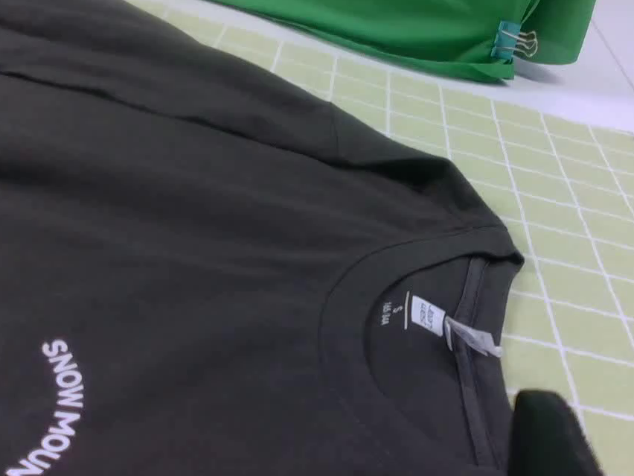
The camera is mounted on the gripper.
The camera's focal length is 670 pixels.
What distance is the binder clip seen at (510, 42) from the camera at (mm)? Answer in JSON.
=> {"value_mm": 618}
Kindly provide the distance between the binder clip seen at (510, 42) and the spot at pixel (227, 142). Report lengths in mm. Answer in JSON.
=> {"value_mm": 327}
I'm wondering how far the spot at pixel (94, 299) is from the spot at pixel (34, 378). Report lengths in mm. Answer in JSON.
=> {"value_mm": 47}
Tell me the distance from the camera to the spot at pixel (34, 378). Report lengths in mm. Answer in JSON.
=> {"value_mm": 260}
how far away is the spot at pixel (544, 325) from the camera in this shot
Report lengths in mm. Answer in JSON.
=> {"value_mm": 358}
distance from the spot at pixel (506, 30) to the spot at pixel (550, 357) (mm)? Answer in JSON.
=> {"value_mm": 376}
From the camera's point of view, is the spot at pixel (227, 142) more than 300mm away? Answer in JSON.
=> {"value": true}
